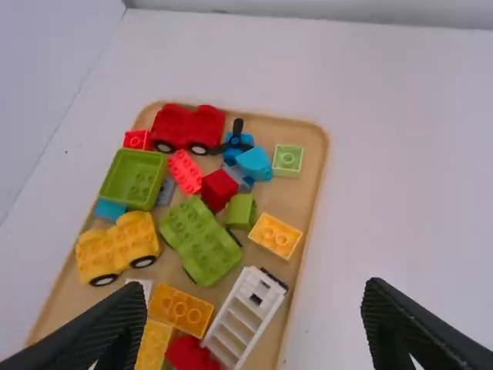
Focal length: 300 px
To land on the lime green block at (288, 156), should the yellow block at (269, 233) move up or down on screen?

up

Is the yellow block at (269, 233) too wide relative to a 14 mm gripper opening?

yes

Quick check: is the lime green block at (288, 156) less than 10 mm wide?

no

